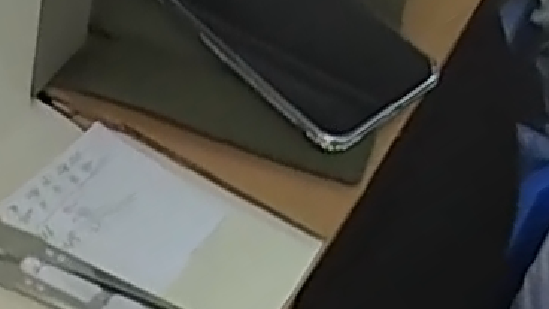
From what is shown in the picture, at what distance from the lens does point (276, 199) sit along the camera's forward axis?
42.2cm

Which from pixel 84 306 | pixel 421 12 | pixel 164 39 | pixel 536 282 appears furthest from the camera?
pixel 536 282

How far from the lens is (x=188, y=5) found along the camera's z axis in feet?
1.553

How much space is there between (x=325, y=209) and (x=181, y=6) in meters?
0.134

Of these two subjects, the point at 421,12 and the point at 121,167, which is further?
the point at 421,12

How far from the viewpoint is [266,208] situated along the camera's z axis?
420mm

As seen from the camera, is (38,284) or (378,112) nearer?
(38,284)

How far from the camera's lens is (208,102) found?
44.3 centimetres

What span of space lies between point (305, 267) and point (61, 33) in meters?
0.155

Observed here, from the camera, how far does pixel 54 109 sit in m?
0.442

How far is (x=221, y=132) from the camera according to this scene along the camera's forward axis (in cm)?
43.8

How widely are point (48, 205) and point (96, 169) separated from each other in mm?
29

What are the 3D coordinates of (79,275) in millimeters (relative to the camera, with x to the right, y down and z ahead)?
(-83, 51, 387)

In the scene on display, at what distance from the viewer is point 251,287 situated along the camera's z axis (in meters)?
0.397

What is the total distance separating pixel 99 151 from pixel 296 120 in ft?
0.309

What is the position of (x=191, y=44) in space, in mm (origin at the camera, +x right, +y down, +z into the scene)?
(-42, -56, 460)

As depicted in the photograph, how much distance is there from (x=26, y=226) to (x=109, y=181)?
4.4 centimetres

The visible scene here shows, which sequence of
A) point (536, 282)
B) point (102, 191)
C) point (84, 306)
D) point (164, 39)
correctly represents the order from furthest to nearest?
point (536, 282) → point (164, 39) → point (102, 191) → point (84, 306)

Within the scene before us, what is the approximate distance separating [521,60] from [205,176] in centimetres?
49.5

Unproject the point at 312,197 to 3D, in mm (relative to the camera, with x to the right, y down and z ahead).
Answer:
(17, 20, 423)

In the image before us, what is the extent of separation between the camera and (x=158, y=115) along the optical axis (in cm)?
44.4

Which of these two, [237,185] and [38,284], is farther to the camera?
[237,185]

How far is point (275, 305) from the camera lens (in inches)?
15.47
